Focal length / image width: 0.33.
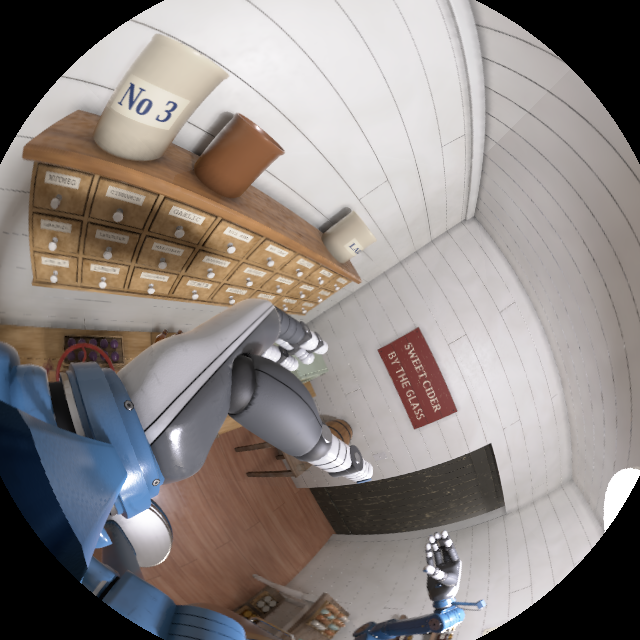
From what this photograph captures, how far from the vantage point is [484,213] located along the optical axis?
3.394 ft

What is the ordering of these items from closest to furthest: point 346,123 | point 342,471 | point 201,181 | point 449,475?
1. point 342,471
2. point 201,181
3. point 346,123
4. point 449,475

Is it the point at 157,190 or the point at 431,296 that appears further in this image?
the point at 431,296

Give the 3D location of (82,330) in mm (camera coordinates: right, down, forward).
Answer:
(-1129, 50, 563)

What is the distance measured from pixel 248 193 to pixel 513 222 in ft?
4.367

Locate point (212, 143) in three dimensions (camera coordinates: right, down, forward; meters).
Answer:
(-0.212, -0.349, 0.283)

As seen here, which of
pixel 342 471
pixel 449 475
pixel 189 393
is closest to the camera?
pixel 189 393

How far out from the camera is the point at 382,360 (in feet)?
5.090

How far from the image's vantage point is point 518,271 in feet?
3.274

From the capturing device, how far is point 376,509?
5.188 ft

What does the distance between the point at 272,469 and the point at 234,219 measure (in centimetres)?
236.6

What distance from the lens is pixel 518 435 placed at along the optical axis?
93.3 centimetres

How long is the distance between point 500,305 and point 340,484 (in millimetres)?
2082

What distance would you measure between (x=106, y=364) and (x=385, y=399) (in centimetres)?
178.8

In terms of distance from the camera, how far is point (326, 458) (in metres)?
0.123

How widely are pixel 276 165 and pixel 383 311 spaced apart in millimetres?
1302

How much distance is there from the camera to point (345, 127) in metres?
0.448

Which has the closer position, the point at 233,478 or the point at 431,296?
the point at 431,296

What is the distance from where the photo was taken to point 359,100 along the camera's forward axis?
0.364m

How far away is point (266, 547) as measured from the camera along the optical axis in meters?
1.176

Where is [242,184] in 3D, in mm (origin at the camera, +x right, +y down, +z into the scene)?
(-160, -280, 362)

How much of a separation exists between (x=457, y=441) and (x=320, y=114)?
77.49 inches
